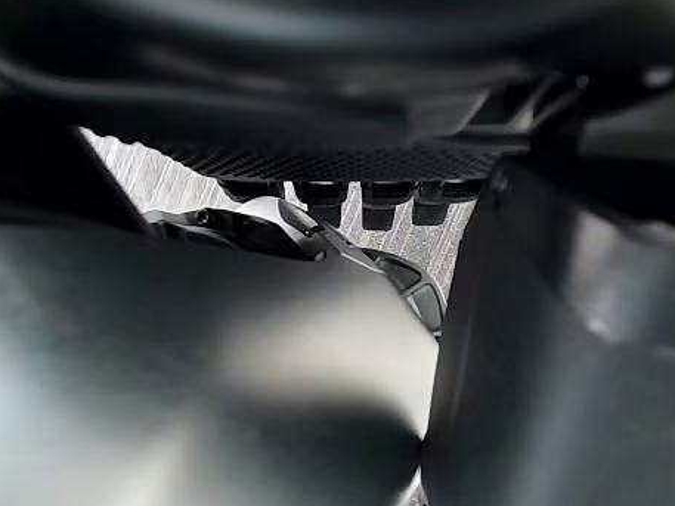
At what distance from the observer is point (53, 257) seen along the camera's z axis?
61mm

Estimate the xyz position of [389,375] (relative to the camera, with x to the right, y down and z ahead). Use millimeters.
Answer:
(12, 29, 102)

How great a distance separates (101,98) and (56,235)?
2.0 centimetres

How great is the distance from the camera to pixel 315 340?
90 mm

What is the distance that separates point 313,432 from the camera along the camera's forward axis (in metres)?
0.08

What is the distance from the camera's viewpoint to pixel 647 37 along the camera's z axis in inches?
1.85

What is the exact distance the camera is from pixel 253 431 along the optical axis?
69mm

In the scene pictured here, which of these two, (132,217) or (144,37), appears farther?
(132,217)

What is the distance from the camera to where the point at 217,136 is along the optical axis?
0.07 meters

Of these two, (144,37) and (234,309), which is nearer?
(144,37)

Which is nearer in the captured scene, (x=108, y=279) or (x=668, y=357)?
(x=668, y=357)

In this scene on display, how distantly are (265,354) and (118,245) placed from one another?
1.16 inches

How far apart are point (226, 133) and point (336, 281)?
2.11 inches

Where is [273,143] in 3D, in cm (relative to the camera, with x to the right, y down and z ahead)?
(-1.0, -1.7, 7.1)

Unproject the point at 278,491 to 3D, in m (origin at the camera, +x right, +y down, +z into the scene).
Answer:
(-0.010, 0.039, 0.068)

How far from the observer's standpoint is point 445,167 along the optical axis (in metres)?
0.08

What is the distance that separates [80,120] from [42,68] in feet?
0.04

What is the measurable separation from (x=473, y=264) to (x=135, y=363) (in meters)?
0.05

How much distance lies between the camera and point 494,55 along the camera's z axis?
4.9 centimetres

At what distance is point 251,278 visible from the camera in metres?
0.09
